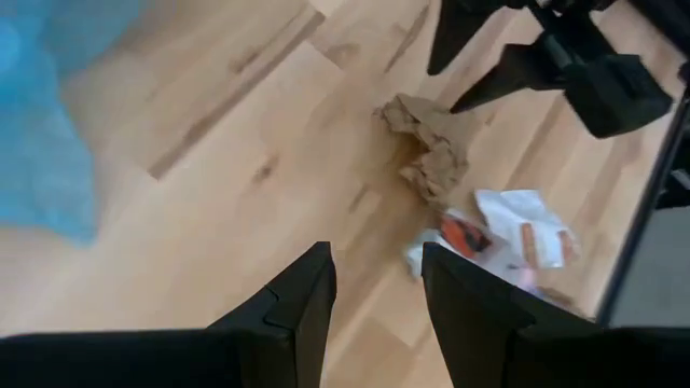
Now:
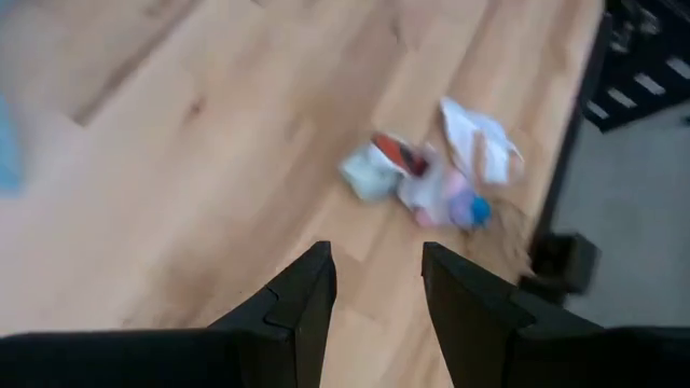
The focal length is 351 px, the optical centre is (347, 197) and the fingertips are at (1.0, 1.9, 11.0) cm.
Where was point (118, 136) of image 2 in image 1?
[188, 192]
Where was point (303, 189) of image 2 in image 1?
[363, 262]
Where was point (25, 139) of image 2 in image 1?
[102, 188]
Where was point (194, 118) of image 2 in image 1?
[263, 180]
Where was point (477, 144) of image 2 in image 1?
[527, 240]
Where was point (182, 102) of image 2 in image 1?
[253, 164]
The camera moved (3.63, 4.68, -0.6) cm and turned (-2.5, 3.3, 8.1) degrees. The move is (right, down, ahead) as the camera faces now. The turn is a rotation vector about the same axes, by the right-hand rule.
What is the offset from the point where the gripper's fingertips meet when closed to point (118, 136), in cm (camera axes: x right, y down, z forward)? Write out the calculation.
Match in image 1: (188, 192)
Lens distortion: small
Without the rotation = (188, 192) rotated by (2.5, -3.3, -8.1) degrees = (163, 201)
Parallax in y = 201 - 136 = 65 px
Pixels from centre = 201 - 197 = 4 px
Depth = (focal length × move down - pixels from centre × move ahead) / parallax = (351 × 4.68 - 4 × (-0.6)) / 65 = (1642.68 - (-2.4)) / 65 = 1645.08 / 65 = 25.3 cm
Right of the camera ≈ -16.8 cm
Down from the camera ≈ -4.4 cm
Offset = (right, down, depth) - fingertips = (-16.8, -4.4, 25.3) - (1.0, 1.9, 11.0) = (-17.8, -6.3, 14.3) cm
If I closed now, would that point be between the fingertips? no
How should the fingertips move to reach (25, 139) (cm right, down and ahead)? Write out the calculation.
Match in image 1: (102, 188)
Lens distortion: small
Without the rotation = (102, 188) rotated by (2.5, -3.3, -8.1) degrees = (71, 210)
Parallax in y = 210 - 139 = 71 px
Pixels from centre = 210 - 197 = 13 px
Depth = (focal length × move down - pixels from centre × move ahead) / parallax = (351 × 4.68 - 13 × (-0.6)) / 71 = (1642.68 - (-7.8)) / 71 = 1650.48 / 71 = 23.2 cm
Right of the camera ≈ -21.6 cm
Down from the camera ≈ -3.9 cm
Offset = (right, down, depth) - fingertips = (-21.6, -3.9, 23.2) - (1.0, 1.9, 11.0) = (-22.6, -5.8, 12.2) cm
If I closed now, would that point be between the fingertips? no
